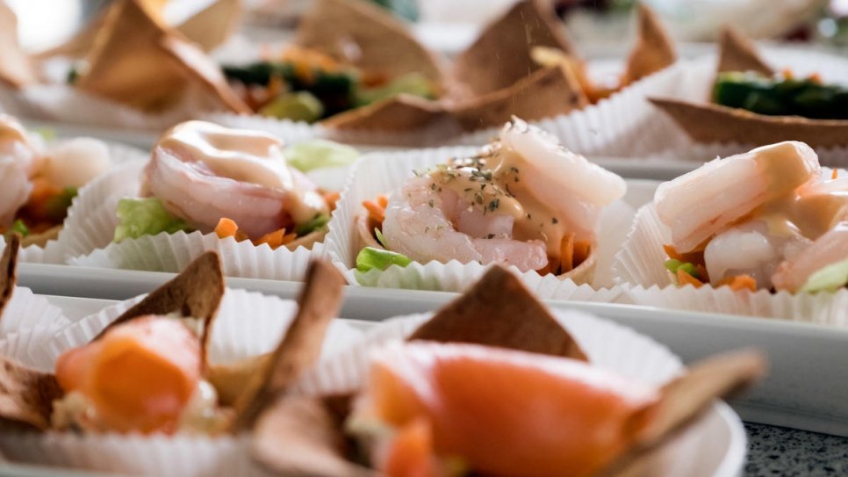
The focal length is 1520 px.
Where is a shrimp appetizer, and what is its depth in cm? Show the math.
Location: (496, 208)
Endpoints: (356, 227), (625, 190)
Span in pixels = √((625 - 356)² + (227 - 190)²) = 272 px
Actual span ≈ 6.3 cm
Depth = focal length × actual span / span in pixels = 1520 × 6.3 / 272 = 35.2 cm
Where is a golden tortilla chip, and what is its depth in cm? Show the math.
Location: (500, 319)
Endpoints: (439, 310), (576, 342)
Span in pixels = √((576 - 439)² + (342 - 310)²) = 141 px
Actual span ≈ 2.6 cm
Depth = focal length × actual span / span in pixels = 1520 × 2.6 / 141 = 28.0 cm
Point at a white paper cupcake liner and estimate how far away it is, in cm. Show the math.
Location: (229, 328)
Endpoints: (55, 333), (361, 333)
Span in pixels = 361 - 55 = 306 px
Actual span ≈ 5.9 cm
Depth = focal length × actual span / span in pixels = 1520 × 5.9 / 306 = 29.3 cm
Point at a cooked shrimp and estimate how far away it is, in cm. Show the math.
Location: (229, 179)
Endpoints: (150, 160), (326, 205)
Span in pixels = √((326 - 150)² + (205 - 160)²) = 182 px
Actual span ≈ 4.3 cm
Depth = focal length × actual span / span in pixels = 1520 × 4.3 / 182 = 35.9 cm
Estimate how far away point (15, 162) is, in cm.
38.8
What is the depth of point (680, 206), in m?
0.336
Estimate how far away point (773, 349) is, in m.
0.297
